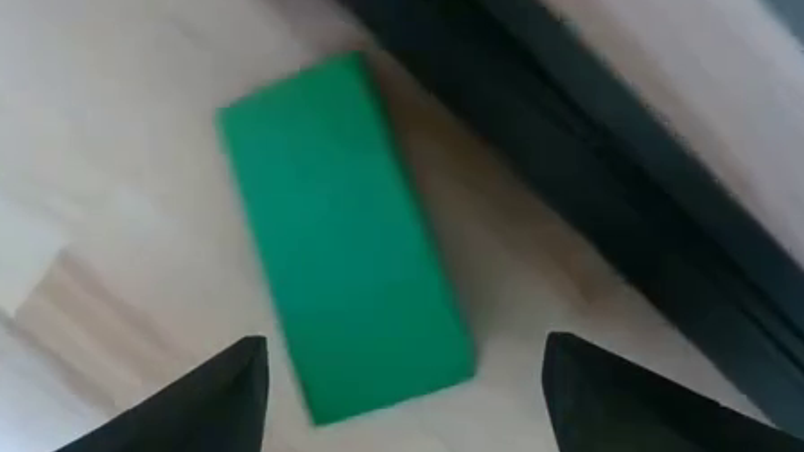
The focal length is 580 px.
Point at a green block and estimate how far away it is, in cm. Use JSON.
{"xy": [377, 339], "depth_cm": 9.8}
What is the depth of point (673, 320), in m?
0.099
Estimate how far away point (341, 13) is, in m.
0.090
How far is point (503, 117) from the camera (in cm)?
9.0
